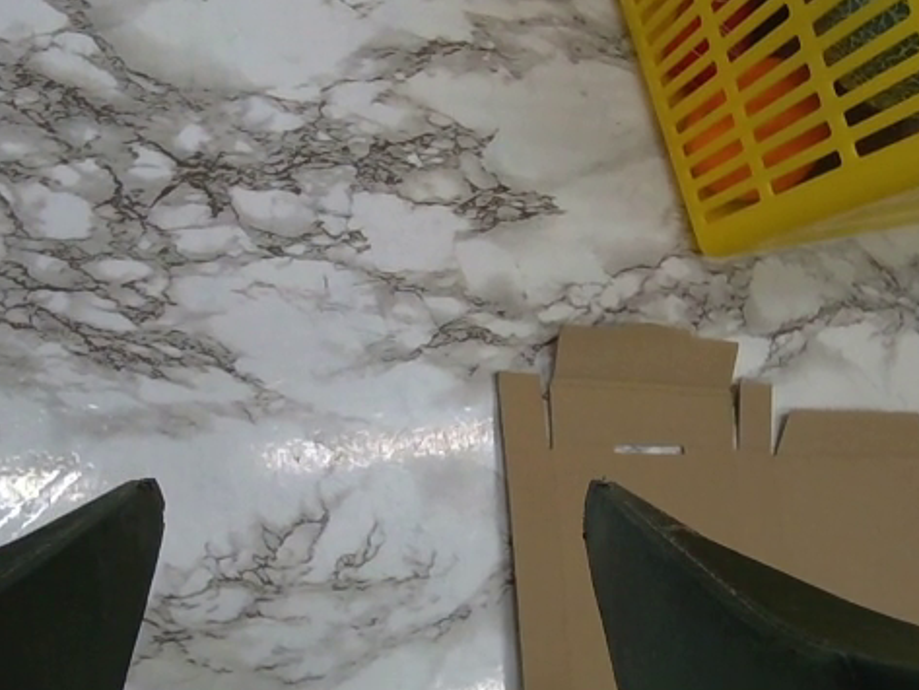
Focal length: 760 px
Prompt: Which way should the box at x=859, y=508 be pushed to move it toward the nearest side edge of the photo, right or left?
Response: right

Prompt: Which half of the picture would contain the part of the yellow basket at x=830, y=67, right or left, after a flip that keeps the top and bottom edges where they are?
Response: left

